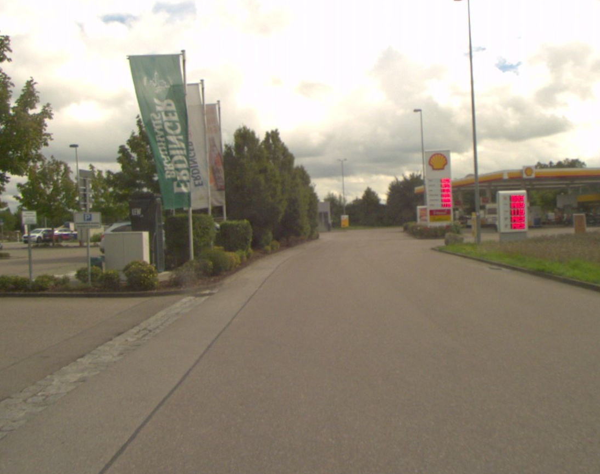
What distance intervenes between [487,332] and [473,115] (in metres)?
18.8

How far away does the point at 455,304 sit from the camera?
31.4ft

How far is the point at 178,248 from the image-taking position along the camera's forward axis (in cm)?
1630

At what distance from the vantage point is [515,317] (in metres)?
8.17

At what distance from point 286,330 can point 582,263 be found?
344 inches

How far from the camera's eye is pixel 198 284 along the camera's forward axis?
13013 millimetres

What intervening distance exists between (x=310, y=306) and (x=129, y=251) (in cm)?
584

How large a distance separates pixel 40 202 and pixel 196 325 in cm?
4010

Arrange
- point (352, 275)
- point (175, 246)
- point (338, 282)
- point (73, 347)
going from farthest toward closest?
point (175, 246) > point (352, 275) > point (338, 282) > point (73, 347)

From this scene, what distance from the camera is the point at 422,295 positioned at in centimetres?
1072

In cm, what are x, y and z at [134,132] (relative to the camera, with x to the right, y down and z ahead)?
(-747, -473, 2278)

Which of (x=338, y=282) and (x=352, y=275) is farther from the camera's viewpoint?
(x=352, y=275)

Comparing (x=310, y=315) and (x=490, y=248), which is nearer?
(x=310, y=315)

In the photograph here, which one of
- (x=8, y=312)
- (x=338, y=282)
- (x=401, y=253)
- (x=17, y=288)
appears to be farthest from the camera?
(x=401, y=253)

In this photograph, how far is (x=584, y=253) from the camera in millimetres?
13759

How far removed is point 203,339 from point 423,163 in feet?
146

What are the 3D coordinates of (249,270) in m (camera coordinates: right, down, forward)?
(-1.70, 1.11, 16.86)

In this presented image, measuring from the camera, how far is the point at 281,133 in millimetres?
30858

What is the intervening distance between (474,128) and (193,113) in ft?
44.2

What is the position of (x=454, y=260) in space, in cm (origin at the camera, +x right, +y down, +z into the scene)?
(586, 88, 1876)

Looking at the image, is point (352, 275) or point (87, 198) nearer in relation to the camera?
point (352, 275)

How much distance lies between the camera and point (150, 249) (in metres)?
12.4

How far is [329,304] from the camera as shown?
10.1m
